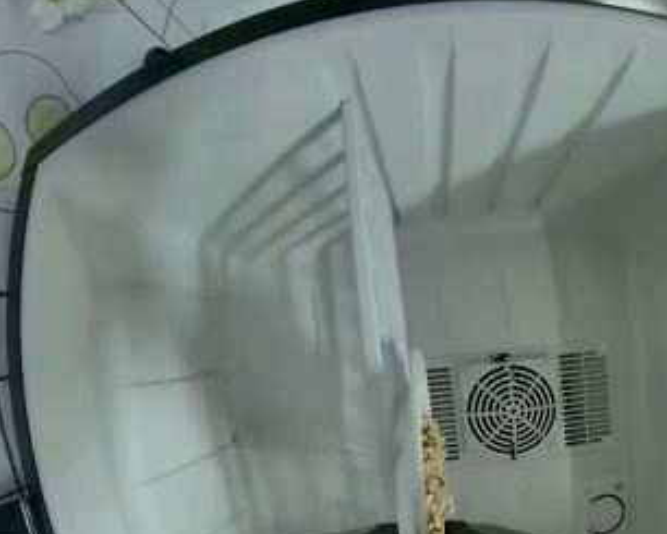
How much distance separates the camera from point [247, 378]?
=> 0.290 metres.
What's the depth to point [312, 474]?
=> 0.263 metres.
What's nearer the camera in this picture, point [219, 280] or point [175, 502]?
=> Point [175, 502].
what depth is point [280, 495] at
=> 0.261 metres.
For this image, is point [173, 192] less than 0.5 metres away from the camera?
=> Yes.
For this image, determine the depth of point [543, 474].
=> 0.206 metres.
Could you tell me how far apart point [280, 495] and point [175, 502] really are?
=> 0.114 metres.
